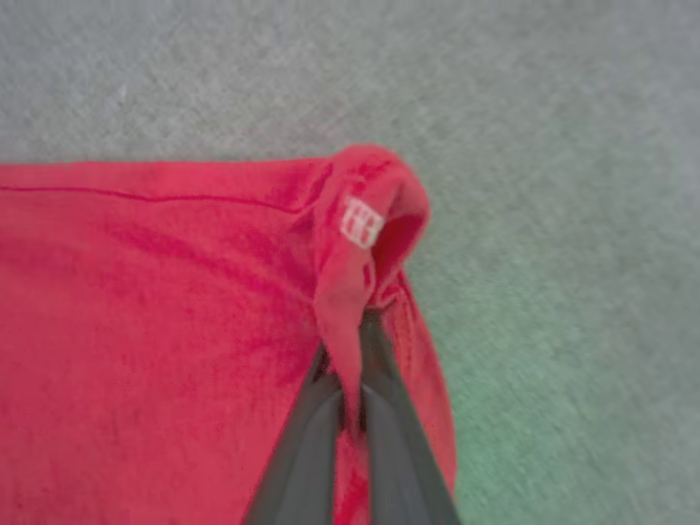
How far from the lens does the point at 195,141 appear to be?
10.6 cm

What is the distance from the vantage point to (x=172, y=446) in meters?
0.114

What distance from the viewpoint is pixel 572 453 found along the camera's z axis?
0.121 meters

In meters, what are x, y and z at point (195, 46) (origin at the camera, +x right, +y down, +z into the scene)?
(-0.045, -0.063, 0.103)

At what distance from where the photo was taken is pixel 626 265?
0.377ft

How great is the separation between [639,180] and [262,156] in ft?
0.383

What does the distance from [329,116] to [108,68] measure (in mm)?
67

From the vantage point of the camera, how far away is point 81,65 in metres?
0.103

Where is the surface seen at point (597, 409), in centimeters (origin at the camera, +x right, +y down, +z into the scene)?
(8.2, 4.9, 12.0)

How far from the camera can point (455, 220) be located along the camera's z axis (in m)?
0.110

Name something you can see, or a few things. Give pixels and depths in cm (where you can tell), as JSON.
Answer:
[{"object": "garment", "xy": [96, 329], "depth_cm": 11.5}, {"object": "small white label", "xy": [362, 222]}]

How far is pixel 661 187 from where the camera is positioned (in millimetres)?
113

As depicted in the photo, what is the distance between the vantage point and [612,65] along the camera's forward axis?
4.28 inches

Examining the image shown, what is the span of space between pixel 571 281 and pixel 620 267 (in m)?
0.017
